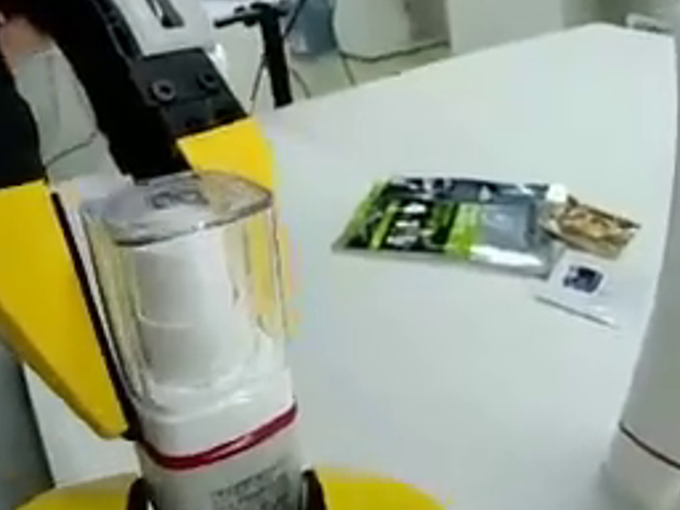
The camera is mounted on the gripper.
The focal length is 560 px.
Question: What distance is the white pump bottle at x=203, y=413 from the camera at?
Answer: roughly 8.7 cm

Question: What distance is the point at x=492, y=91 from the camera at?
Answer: roughly 67.6 cm

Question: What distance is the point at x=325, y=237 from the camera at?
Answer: roughly 41.0 cm

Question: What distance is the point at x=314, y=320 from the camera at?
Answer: roughly 33.0 cm

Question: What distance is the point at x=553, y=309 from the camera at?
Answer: roughly 31.6 cm

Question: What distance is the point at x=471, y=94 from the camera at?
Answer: roughly 67.3 cm

